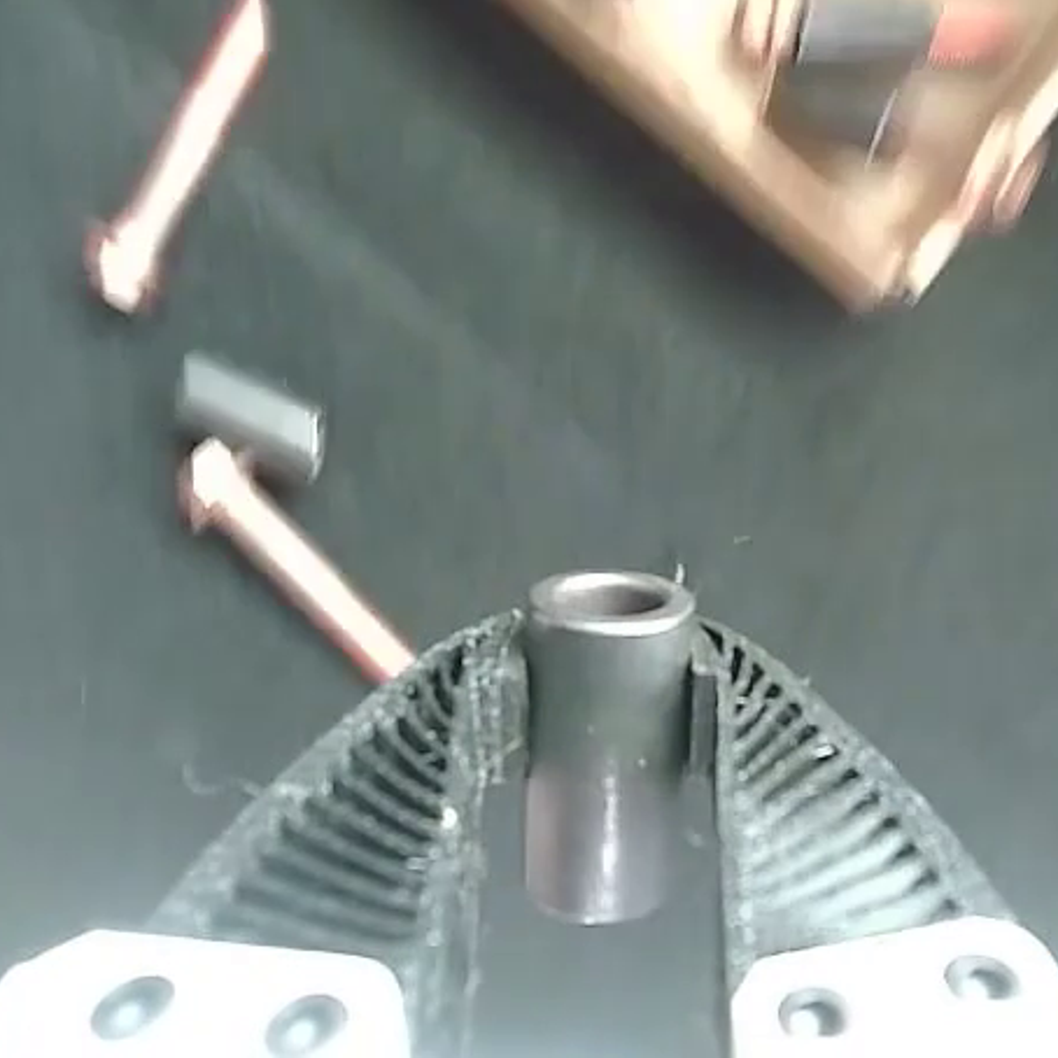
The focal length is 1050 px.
Test: the dark sleeve at pixel (607, 793) width greater than 0.04 meters?
A) No
B) Yes
-> A
Need to know how long the dark sleeve at pixel (607, 793) is before moving on.
A) 0.089 meters
B) 0.194 meters
C) 0.040 meters
-> C
